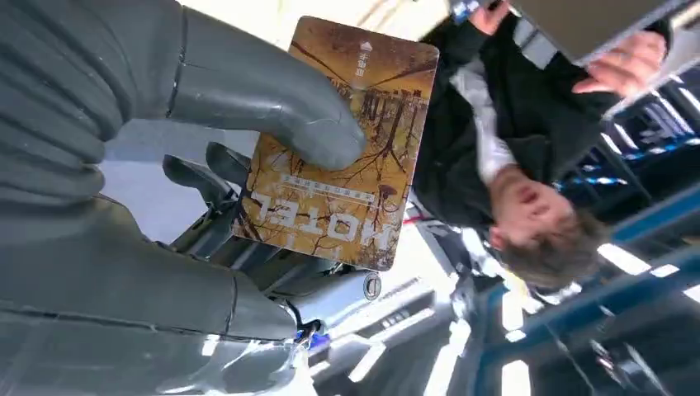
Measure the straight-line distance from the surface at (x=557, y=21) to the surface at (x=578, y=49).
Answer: 3.1 cm
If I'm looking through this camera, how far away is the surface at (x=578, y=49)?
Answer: 25.8 cm
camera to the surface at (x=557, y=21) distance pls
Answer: 27.1 cm
